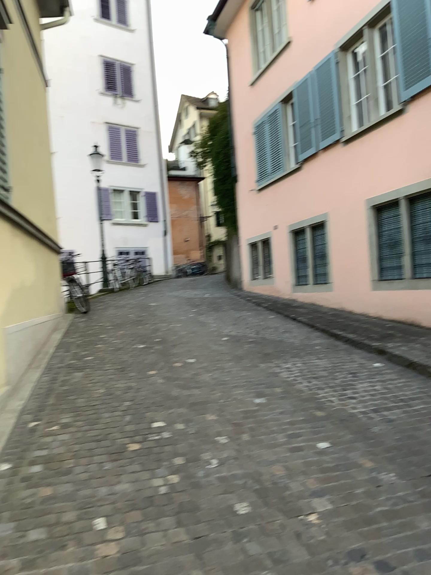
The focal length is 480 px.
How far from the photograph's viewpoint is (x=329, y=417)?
12.0 ft

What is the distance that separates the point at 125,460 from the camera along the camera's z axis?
9.98 feet

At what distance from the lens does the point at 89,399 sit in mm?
4133

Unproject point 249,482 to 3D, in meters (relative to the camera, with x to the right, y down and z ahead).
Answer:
(0.19, 1.13, 2.76)

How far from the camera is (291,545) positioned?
2215 mm

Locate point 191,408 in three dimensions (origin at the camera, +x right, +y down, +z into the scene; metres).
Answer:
(-0.21, 1.00, 3.91)

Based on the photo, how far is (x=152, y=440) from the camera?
3.34 meters

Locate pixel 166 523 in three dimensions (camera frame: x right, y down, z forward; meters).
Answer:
(-0.25, 1.18, 2.39)

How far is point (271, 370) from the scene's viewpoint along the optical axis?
4.96 meters

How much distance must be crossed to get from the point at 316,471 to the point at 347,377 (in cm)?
193

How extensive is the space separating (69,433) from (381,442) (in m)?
2.18

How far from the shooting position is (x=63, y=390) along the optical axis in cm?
433

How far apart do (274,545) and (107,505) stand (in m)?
0.90

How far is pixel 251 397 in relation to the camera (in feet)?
13.6

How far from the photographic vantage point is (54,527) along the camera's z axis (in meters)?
2.37
